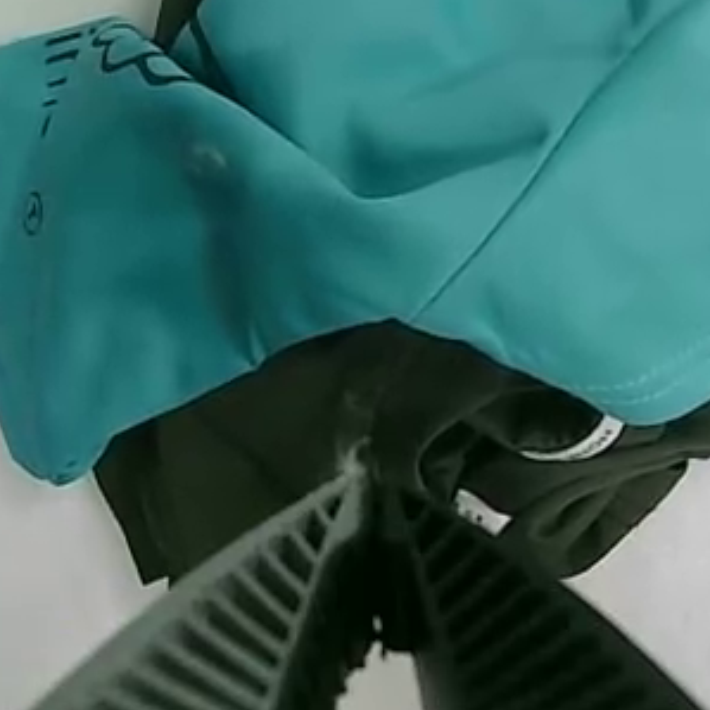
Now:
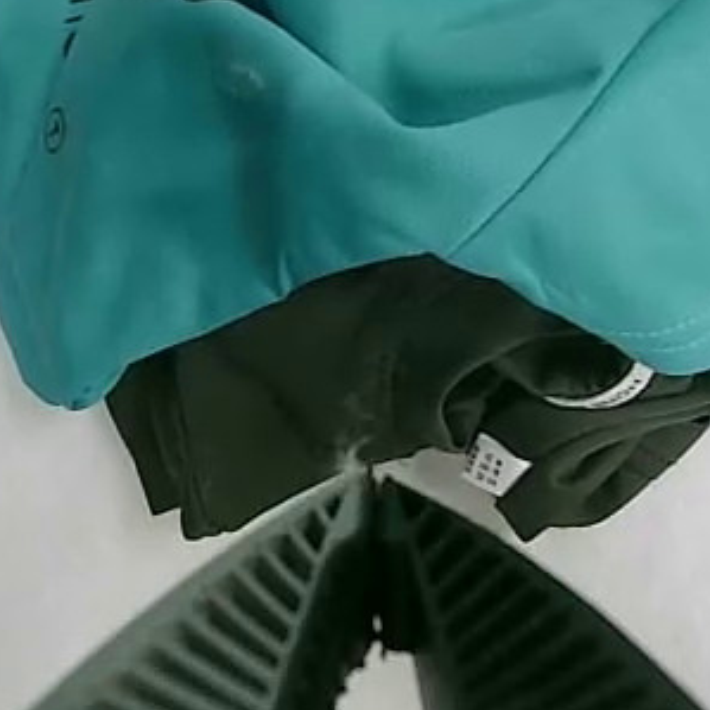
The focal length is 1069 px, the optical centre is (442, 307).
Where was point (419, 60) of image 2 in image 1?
[377, 131]
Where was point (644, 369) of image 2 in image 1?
[614, 421]
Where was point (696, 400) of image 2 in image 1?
[670, 447]
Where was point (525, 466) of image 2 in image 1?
[506, 520]
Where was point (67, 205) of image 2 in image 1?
[46, 285]
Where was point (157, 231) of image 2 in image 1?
[133, 307]
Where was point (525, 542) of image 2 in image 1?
hidden
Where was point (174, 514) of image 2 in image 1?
[165, 583]
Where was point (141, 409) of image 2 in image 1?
[129, 486]
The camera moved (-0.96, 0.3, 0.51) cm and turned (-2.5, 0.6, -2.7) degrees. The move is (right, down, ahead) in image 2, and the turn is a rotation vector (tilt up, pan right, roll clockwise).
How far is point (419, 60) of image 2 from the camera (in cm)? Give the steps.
In image 1: (377, 131)
Lens distortion: small
With the camera's turn undone = (377, 131) rotated by (2.5, -0.6, 2.7) degrees = (375, 79)
Disparity in x = 375 − 419 = -44 px
Pixels from centre = 375 − 442 = -67 px
Depth = (focal length × move right − pixels from centre × move ahead) / disparity = (1069 × (-0.96) − (-67) × 0.51) / (-44) = (-1026.24 − (-34.17)) / (-44) = -992.07 / (-44) = 22.5 cm
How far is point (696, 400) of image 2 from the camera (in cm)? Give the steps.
In image 1: (670, 447)
Lens distortion: small
With the camera's turn undone = (670, 447) rotated by (2.5, -0.6, 2.7) degrees = (652, 410)
Disparity in x = 652 − 696 = -44 px
Pixels from centre = 652 − 442 = 210 px
Depth = (focal length × move right − pixels from centre × move ahead) / disparity = (1069 × (-0.96) − 210 × 0.51) / (-44) = (-1026.24 − 107.1) / (-44) = -1133.34 / (-44) = 25.8 cm
